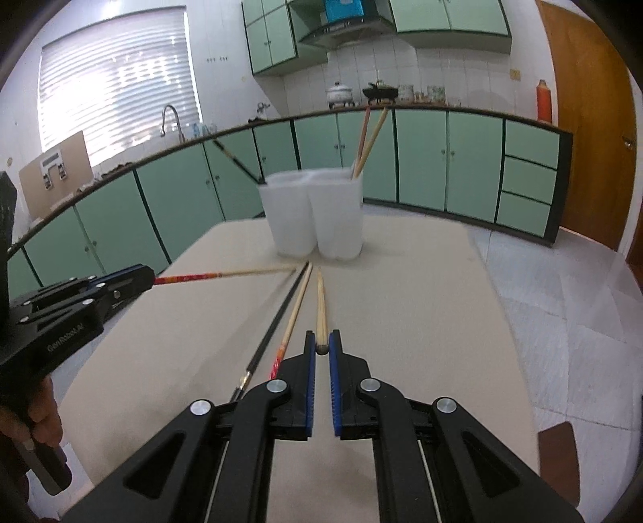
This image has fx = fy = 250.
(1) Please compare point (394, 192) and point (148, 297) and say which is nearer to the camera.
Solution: Point (148, 297).
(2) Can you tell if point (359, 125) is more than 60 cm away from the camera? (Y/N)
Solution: Y.
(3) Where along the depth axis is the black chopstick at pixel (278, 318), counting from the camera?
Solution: 28.3 cm.
